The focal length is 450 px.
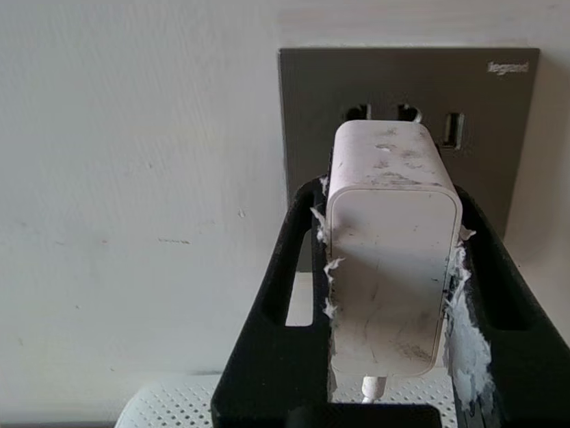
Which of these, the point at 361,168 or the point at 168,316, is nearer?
the point at 361,168

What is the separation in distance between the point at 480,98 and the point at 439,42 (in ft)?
0.077

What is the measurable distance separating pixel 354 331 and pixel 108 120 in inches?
4.77

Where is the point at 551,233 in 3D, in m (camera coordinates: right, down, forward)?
(0.112, 0.008, 0.173)

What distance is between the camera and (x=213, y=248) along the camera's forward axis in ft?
0.633

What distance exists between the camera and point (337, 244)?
0.098m

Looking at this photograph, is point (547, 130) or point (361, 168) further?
point (547, 130)

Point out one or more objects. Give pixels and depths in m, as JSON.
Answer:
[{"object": "adapter", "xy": [392, 247], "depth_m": 0.097}, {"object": "socket", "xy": [501, 138], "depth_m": 0.150}]

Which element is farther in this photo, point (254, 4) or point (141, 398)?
point (141, 398)

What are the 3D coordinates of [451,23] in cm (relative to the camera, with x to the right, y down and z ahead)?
(5.5, -6.3, 14.1)

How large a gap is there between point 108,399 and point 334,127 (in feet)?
0.620

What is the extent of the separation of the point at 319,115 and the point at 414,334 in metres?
0.082

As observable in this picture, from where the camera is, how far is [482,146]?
0.497ft

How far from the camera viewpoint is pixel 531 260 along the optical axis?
0.590ft

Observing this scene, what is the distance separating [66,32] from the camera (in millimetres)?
160

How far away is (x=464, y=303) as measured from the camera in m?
0.087

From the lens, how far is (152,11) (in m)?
0.152

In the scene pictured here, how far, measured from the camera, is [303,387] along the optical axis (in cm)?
7.0
